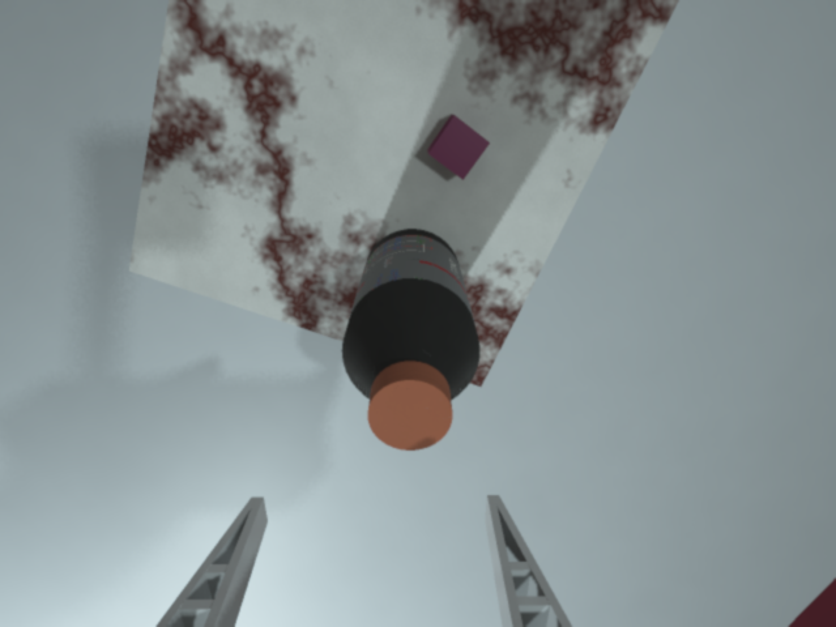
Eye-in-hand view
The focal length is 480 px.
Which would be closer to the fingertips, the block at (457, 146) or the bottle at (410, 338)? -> the bottle
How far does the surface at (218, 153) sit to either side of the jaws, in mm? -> 99 millimetres left
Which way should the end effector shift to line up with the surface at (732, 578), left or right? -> right
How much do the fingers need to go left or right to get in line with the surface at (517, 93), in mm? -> 68 millimetres right
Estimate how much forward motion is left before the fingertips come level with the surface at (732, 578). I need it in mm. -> 183 millimetres
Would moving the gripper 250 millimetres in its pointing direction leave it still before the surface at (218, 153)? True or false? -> false
